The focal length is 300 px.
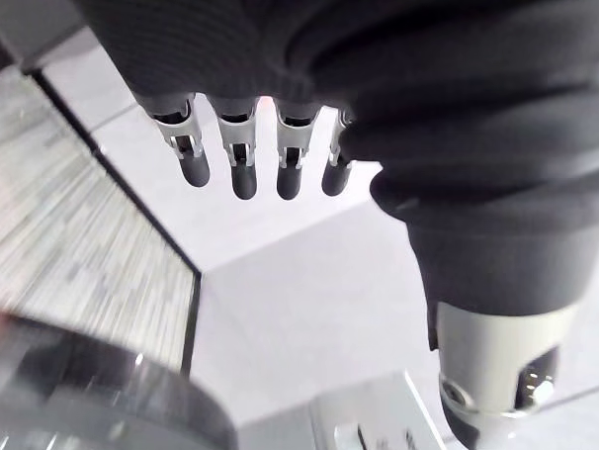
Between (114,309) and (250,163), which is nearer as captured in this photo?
(250,163)

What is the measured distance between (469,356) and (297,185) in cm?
12.5

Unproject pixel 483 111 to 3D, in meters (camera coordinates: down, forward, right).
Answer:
(-0.020, 0.052, 0.032)

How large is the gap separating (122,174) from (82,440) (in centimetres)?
133.3

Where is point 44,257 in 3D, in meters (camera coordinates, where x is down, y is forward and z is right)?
(0.084, 0.767, -0.649)

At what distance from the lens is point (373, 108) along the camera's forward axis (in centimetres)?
6.4

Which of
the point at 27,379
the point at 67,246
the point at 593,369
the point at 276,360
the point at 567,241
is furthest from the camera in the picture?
the point at 276,360

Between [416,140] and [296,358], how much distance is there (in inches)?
44.00

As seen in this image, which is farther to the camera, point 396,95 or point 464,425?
point 464,425

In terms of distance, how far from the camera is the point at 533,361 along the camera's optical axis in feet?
0.332

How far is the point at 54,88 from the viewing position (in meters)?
1.068

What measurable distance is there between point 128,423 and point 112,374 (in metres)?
0.025

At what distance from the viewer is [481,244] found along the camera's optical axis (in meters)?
0.067

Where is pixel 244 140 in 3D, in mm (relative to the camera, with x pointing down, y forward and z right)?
(-42, 152, -28)

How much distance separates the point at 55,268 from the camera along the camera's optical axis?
784 mm

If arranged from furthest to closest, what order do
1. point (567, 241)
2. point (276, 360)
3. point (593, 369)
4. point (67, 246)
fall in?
point (276, 360) → point (67, 246) → point (593, 369) → point (567, 241)

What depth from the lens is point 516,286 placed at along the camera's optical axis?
0.235 feet

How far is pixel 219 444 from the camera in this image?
170 mm

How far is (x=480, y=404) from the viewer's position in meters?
0.117

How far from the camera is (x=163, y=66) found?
0.250 feet

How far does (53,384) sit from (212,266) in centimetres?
152.1

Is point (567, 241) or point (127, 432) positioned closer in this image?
point (567, 241)

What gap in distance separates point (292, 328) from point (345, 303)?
232 mm
